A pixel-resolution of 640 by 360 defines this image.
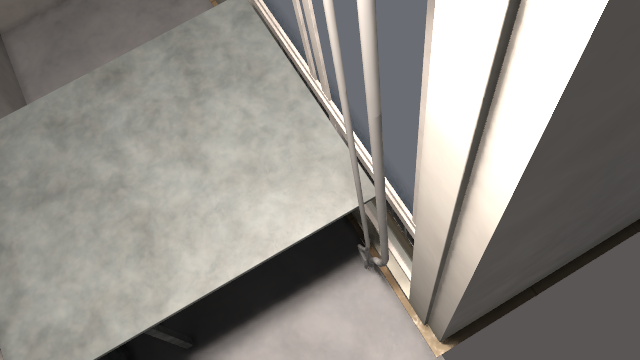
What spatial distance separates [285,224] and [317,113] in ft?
1.478

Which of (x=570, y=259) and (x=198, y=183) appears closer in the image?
(x=198, y=183)

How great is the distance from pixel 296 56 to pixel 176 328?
4.937 ft

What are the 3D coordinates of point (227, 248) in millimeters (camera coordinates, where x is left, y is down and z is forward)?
(319, 237, 1919)

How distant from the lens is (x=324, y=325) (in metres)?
2.749

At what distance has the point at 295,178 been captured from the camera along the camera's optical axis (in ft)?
6.544

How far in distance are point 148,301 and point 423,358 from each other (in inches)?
54.18

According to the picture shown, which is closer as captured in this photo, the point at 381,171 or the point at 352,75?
the point at 381,171

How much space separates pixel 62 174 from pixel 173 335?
2.960 ft

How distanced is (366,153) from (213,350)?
134.7 cm

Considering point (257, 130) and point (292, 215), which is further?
point (257, 130)

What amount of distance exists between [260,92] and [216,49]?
29.6cm

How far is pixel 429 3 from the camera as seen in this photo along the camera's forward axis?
3.163 ft

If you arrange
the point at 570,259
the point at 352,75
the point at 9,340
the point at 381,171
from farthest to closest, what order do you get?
the point at 570,259, the point at 9,340, the point at 352,75, the point at 381,171

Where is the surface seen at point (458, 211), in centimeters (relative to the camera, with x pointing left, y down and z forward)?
(-31.7, 7.2, 127.0)

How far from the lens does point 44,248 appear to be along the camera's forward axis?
200.9cm

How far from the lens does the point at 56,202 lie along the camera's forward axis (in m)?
2.080

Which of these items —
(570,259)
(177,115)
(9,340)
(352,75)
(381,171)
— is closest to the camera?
(381,171)

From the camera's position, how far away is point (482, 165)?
3.317ft

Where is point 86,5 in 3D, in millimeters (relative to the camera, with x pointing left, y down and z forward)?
(1610, -1204, 3832)

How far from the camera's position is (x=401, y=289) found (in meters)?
2.723

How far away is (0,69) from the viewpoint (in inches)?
135.02

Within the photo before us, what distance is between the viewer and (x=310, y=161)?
201.4 centimetres
